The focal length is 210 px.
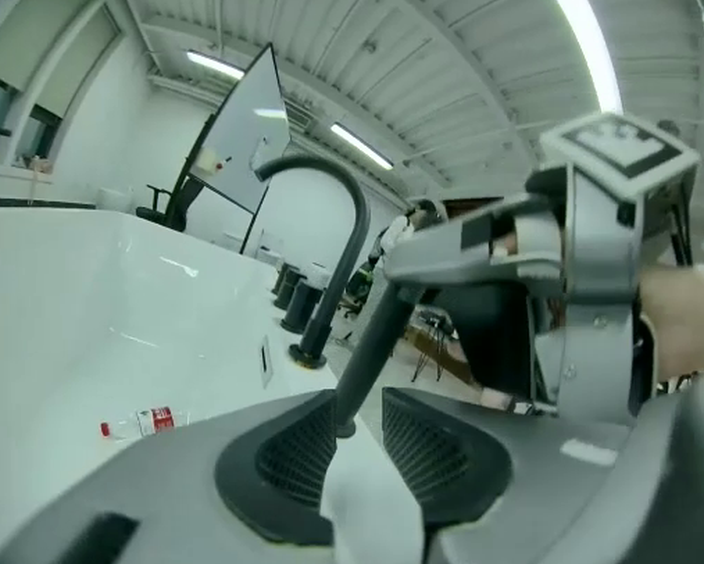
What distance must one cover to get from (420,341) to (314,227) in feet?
9.933

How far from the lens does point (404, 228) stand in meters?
1.894

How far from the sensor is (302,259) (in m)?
4.347

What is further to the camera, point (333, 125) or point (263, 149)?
point (333, 125)

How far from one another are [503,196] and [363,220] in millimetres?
3692

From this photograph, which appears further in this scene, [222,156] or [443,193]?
[443,193]

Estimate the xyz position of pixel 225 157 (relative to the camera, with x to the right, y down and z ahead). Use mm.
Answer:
(-772, -767, 1075)

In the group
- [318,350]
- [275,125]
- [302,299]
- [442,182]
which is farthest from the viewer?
[442,182]

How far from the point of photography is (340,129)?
278.1 centimetres

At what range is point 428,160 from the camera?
10.657ft

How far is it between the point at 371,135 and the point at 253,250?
9.808ft

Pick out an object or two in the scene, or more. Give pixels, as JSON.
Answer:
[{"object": "wand", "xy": [365, 346]}]

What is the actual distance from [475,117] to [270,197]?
359.5 cm

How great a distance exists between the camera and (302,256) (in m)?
4.336

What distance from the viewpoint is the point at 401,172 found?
12.671 ft

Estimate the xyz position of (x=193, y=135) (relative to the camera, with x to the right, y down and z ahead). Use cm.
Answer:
(-281.6, -263.6, 280.1)

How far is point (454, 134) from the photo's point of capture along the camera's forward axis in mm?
2372

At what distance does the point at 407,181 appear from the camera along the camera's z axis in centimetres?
412.2
